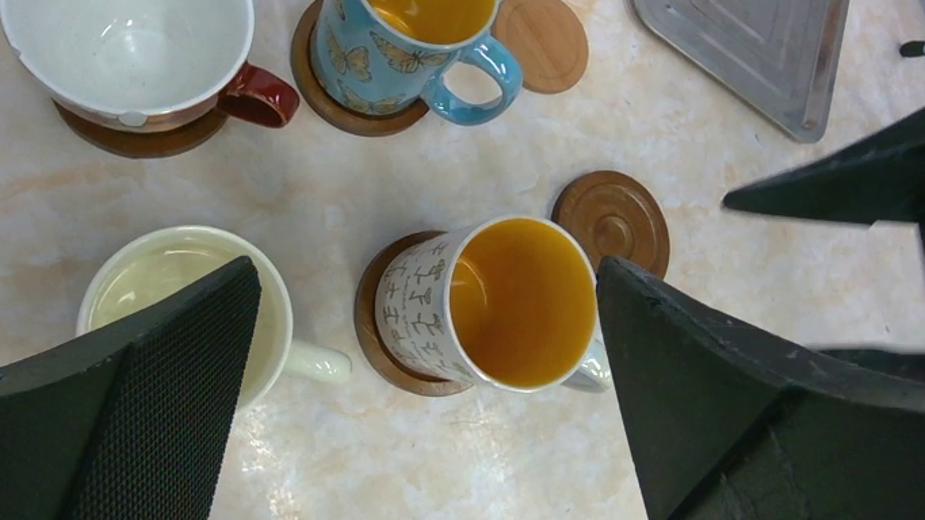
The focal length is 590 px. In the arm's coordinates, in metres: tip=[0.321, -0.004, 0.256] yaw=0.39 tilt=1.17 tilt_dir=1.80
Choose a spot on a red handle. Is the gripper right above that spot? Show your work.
Red handle: pixel (259, 100)
Going straight down, the gripper lands at: (295, 324)
Error right in the picture: about -0.037 m
Error up in the picture: about 0.109 m
Picture right, in the arm's axes = (cos(yaw), sin(yaw)) = (cos(0.39), sin(0.39)) = (0.925, 0.380)
Picture up, in the arm's axes = (-sin(yaw), cos(yaw)) = (-0.380, 0.925)
Move = error right * picture right + error up * picture up = -0.037 * (0.925, 0.380) + 0.109 * (-0.380, 0.925) = (-0.076, 0.087) m
New position = tip + move = (0.321, -0.004) + (-0.076, 0.087) = (0.245, 0.083) m
Distance to move = sqrt((-0.076)^2 + 0.087^2) = 0.116 m
Lined up (within 0.02 m)? 0.116 >= 0.02, so no
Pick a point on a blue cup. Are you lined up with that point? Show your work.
Blue cup: pixel (411, 0)
Going straight down, the gripper lands at: (295, 324)
Error right in the picture: about 0.049 m
Error up in the picture: about 0.195 m
Picture right, in the arm's axes = (cos(yaw), sin(yaw)) = (cos(0.39), sin(0.39)) = (0.925, 0.380)
Picture up, in the arm's axes = (-sin(yaw), cos(yaw)) = (-0.380, 0.925)
Move = error right * picture right + error up * picture up = 0.049 * (0.925, 0.380) + 0.195 * (-0.380, 0.925) = (-0.029, 0.199) m
New position = tip + move = (0.321, -0.004) + (-0.029, 0.199) = (0.292, 0.195) m
Distance to move = sqrt((-0.029)^2 + 0.199^2) = 0.201 m
Lined up (within 0.02 m)? 0.201 >= 0.02, so no
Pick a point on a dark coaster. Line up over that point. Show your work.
Dark coaster: pixel (415, 382)
Going straight down, the gripper lands at: (295, 324)
Error right in the picture: about 0.078 m
Error up in the picture: about -0.035 m
Picture right, in the arm's axes = (cos(yaw), sin(yaw)) = (cos(0.39), sin(0.39)) = (0.925, 0.380)
Picture up, in the arm's axes = (-sin(yaw), cos(yaw)) = (-0.380, 0.925)
Move = error right * picture right + error up * picture up = 0.078 * (0.925, 0.380) + (-0.035) * (-0.380, 0.925) = (0.085, -0.003) m
New position = tip + move = (0.321, -0.004) + (0.085, -0.003) = (0.406, -0.007) m
Distance to move = sqrt(0.085^2 + (-0.003)^2) = 0.085 m
Lined up before moving (within 0.02 m)? 0.085 >= 0.02, so no
